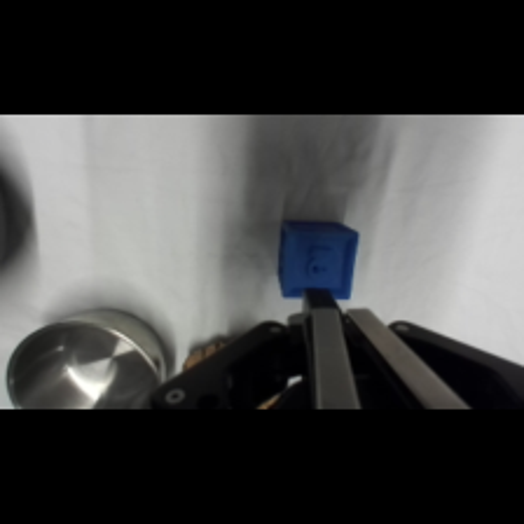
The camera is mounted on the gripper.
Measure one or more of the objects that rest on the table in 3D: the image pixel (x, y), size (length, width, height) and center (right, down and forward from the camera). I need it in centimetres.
1. blue cube: [312, 253]; [5.9, 5.6, 5.1]; [4.3, -0.5, 24.4] cm

